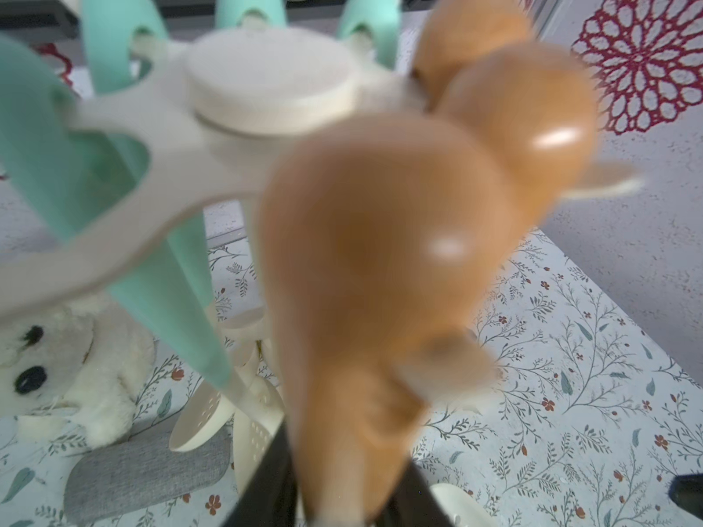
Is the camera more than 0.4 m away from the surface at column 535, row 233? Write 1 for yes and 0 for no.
1

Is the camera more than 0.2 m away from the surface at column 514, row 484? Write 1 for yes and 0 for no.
1

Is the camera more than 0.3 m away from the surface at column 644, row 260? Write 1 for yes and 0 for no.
1

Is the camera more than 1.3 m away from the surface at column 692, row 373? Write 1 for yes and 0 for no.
0

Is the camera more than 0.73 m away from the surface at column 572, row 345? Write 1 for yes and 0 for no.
0

